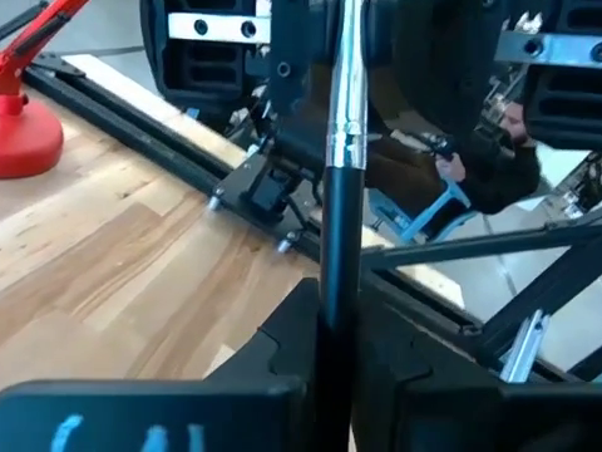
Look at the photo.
<question>Depth-wise, which is further back, the ferrule at [345, 119] or the point at [94, 254]?</question>
<answer>the point at [94, 254]</answer>
<question>Depth-wise, which is further back, the point at [450, 77] or the point at [188, 209]?</question>
<answer>the point at [188, 209]</answer>
<question>Depth-wise, which is further back, the point at [228, 210] or the point at [581, 49]?</question>
<answer>the point at [228, 210]</answer>
<question>Depth-wise, which is further back, the point at [235, 78] or the point at [88, 35]?</question>
<answer>the point at [88, 35]</answer>
